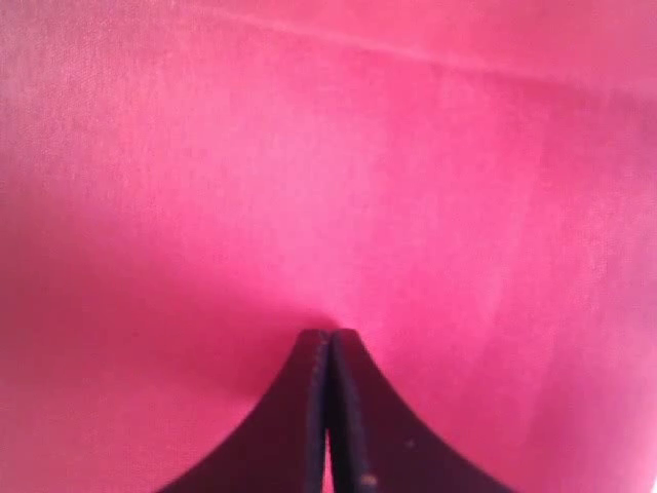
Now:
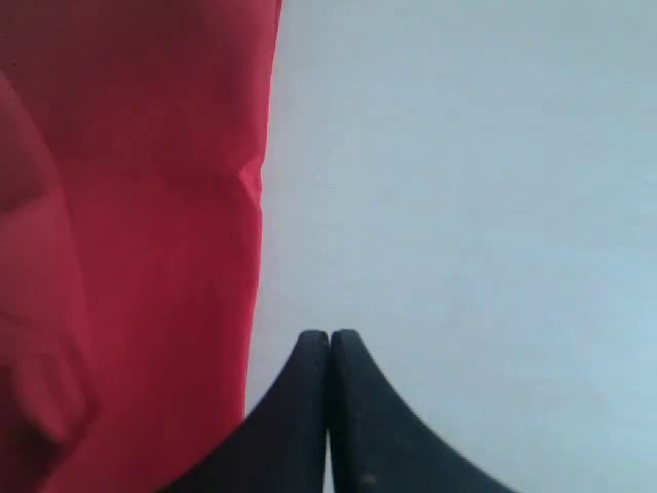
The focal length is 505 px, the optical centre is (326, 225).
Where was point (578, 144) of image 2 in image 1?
out of view
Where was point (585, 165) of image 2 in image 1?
out of view
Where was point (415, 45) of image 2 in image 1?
out of view
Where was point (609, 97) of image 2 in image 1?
out of view
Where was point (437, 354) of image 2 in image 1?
out of view
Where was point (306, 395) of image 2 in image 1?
on the gripper
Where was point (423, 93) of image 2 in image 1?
out of view
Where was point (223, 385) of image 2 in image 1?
out of view
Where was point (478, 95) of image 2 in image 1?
out of view
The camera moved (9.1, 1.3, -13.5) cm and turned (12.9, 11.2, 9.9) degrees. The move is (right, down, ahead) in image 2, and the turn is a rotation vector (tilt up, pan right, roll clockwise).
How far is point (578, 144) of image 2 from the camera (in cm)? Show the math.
Match in image 1: out of view, so can't triangulate
Depth ≈ 27.7 cm
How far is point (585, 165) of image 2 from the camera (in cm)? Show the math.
Match in image 1: out of view, so can't triangulate
Depth ≈ 27.6 cm
